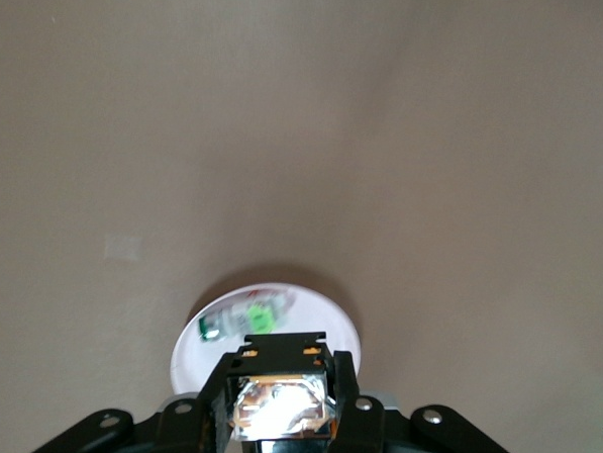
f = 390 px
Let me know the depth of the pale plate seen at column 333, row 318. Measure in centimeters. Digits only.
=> 38.7
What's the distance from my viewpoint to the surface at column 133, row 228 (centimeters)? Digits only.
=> 34.6
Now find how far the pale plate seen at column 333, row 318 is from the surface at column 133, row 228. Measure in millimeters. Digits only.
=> 204
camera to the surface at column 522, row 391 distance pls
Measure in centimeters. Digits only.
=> 46.5
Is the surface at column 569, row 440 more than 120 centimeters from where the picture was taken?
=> No
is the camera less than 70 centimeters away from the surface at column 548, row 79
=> Yes
